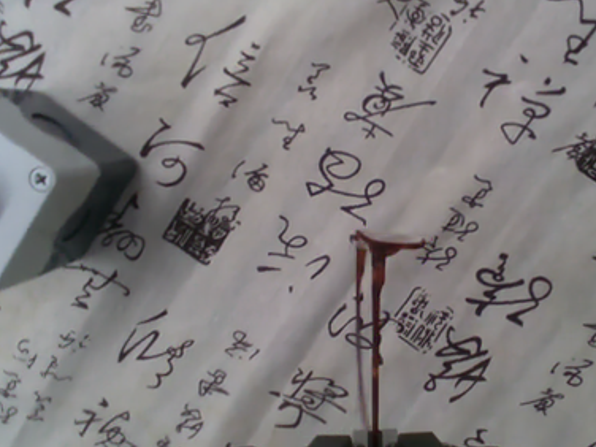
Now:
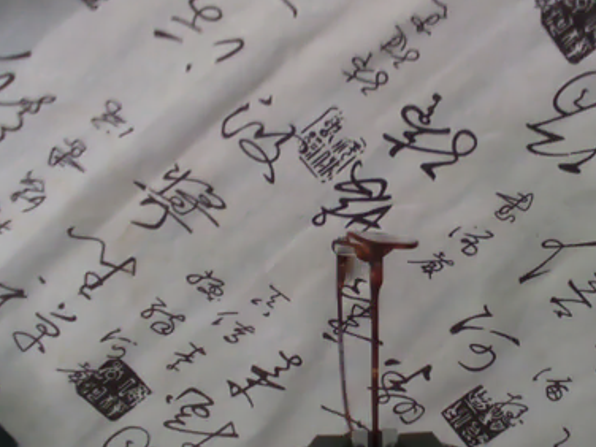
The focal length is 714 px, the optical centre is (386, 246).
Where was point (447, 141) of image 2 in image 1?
[524, 290]
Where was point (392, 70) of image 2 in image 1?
[458, 244]
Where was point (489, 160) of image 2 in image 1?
[567, 297]
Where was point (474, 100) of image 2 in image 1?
[538, 249]
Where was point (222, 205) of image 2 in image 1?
[344, 394]
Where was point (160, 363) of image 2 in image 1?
out of view
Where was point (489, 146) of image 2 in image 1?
[563, 285]
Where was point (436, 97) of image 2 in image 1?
[503, 256]
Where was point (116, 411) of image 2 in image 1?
out of view
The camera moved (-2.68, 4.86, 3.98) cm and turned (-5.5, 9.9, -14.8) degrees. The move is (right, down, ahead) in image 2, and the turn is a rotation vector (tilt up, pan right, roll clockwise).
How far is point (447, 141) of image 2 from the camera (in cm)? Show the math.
In image 1: (524, 290)
Lens distortion: small
With the camera's turn undone = (524, 290) rotated by (5.5, -9.9, 14.8) degrees = (393, 239)
Disparity in y = 239 − 141 = 98 px
Pixels from centre = 239 − 246 = -7 px
Depth = (focal length × move down − pixels from centre × move ahead) ÷ disparity = (714 × 4.86 − (-7) × 3.98) ÷ 98 = (3470.04 − (-27.86)) ÷ 98 = 3497.9 ÷ 98 = 35.7 cm
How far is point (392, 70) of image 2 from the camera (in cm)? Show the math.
In image 1: (458, 244)
Lens distortion: small
With the camera's turn undone = (458, 244) rotated by (5.5, -9.9, 14.8) degrees = (343, 179)
Disparity in y = 179 − 70 = 109 px
Pixels from centre = 179 − 246 = -67 px
Depth = (focal length × move down − pixels from centre × move ahead) ÷ disparity = (714 × 4.86 − (-67) × 3.98) ÷ 109 = (3470.04 − (-266.66)) ÷ 109 = 3736.7 ÷ 109 = 34.3 cm
